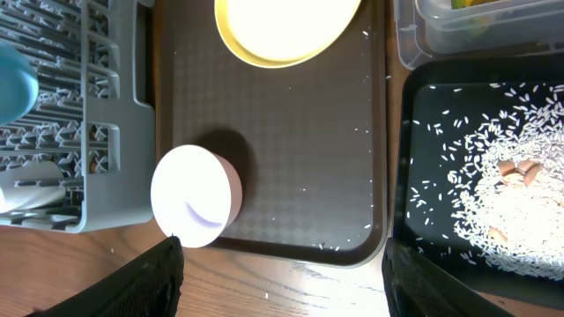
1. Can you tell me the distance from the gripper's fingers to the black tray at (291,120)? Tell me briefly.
My estimate: 253 mm.
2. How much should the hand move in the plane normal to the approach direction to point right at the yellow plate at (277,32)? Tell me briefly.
You'd move 5 mm left and 66 mm up.
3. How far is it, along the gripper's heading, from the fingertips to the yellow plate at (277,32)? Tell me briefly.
Looks like 301 mm.
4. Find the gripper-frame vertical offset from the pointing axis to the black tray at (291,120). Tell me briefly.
Go 29 mm down.
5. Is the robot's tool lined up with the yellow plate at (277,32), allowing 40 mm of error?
No
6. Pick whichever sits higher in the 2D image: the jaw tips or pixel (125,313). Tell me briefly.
In the 2D image, the jaw tips appear higher than pixel (125,313).
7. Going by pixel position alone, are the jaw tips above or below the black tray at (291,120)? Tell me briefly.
In the camera image, the jaw tips are below the black tray at (291,120).
